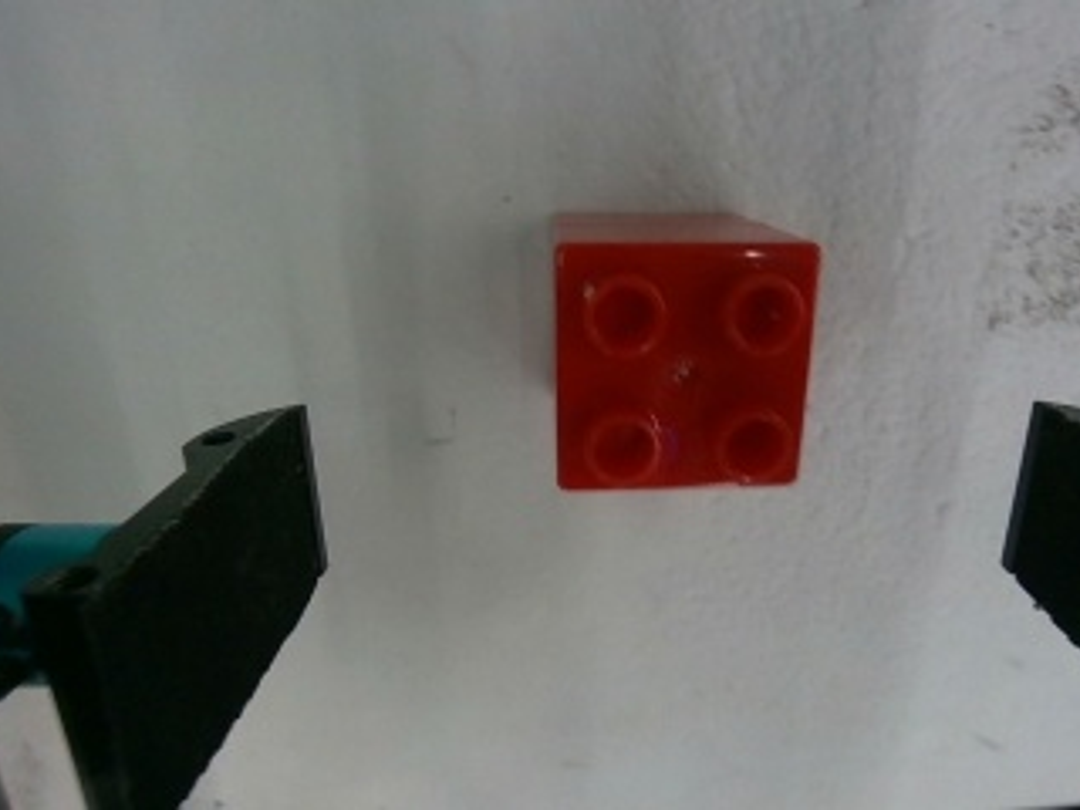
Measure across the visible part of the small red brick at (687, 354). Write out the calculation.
Physical size ≈ 3.1 cm
Endpoints: (555, 354), (808, 354)
Size in the image = 808 - 555 = 253 px
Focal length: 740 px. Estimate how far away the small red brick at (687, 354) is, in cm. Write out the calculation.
Distance = focal length · physical size / size in the image = 740 · 3.1 / 253 = 9.1 cm
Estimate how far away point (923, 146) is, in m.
0.127
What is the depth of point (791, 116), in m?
0.123
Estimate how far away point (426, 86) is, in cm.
11.6
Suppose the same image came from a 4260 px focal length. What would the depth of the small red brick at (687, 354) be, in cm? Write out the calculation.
Distance = focal length · physical size / size in the image = 4260 · 3.1 / 253 = 52.2 cm
